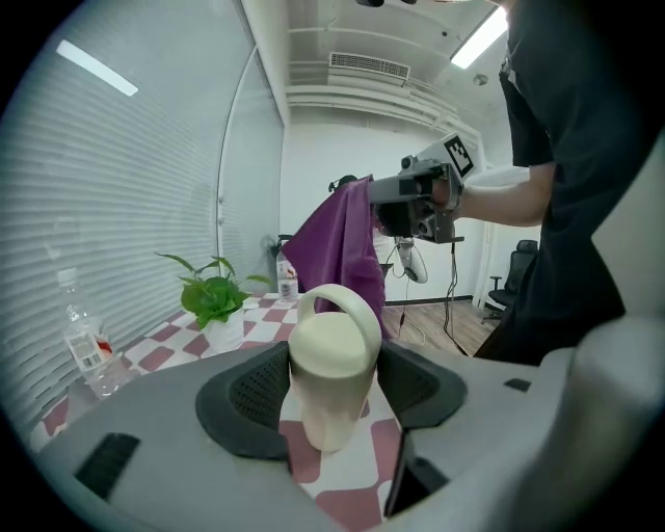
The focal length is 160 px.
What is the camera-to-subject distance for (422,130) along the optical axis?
6.239 ft

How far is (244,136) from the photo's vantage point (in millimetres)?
760

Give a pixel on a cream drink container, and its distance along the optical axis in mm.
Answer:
[330, 367], 75 mm

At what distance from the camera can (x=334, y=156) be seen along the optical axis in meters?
1.799

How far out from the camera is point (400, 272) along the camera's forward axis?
7.427ft

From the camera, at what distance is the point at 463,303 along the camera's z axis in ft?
7.652

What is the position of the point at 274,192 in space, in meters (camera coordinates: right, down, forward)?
(-0.625, -0.759, 1.508)

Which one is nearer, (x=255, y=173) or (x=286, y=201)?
(x=255, y=173)

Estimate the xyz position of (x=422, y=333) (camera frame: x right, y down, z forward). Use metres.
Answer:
(1.051, 0.819, 1.642)

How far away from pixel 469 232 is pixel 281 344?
3.150 meters

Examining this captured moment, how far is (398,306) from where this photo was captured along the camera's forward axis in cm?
233.6

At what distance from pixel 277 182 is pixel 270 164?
0.931 ft

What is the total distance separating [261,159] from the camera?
42.49 inches

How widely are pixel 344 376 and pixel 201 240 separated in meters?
0.768

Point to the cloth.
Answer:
(338, 250)

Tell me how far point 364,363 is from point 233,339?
1.089ft

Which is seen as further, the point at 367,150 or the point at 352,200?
the point at 367,150

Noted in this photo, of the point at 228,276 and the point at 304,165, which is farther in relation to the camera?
the point at 304,165

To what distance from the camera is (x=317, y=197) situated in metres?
1.803
